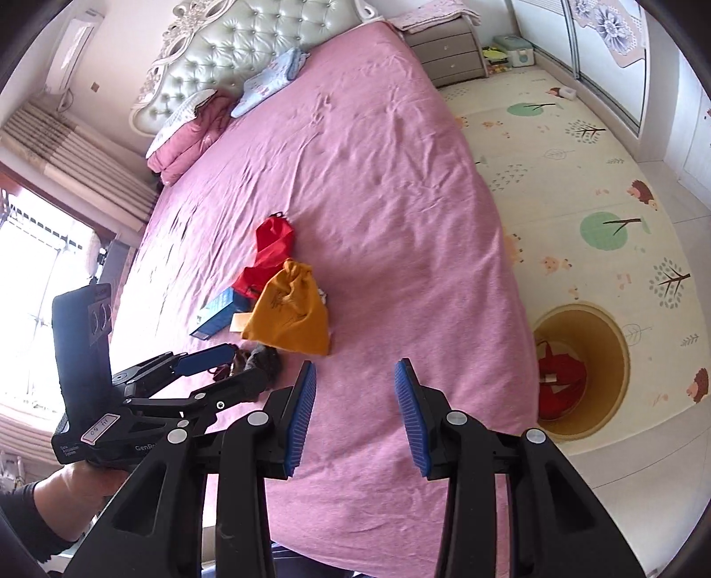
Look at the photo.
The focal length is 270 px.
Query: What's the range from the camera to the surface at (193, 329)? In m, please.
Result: About 0.534 m.
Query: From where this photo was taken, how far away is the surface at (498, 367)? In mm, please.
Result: About 272 mm.
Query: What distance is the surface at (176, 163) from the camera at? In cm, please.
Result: About 138.7 cm.
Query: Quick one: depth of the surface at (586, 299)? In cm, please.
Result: About 61.6 cm.
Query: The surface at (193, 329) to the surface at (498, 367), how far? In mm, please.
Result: About 586 mm.
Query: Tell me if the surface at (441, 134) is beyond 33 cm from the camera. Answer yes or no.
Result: Yes.
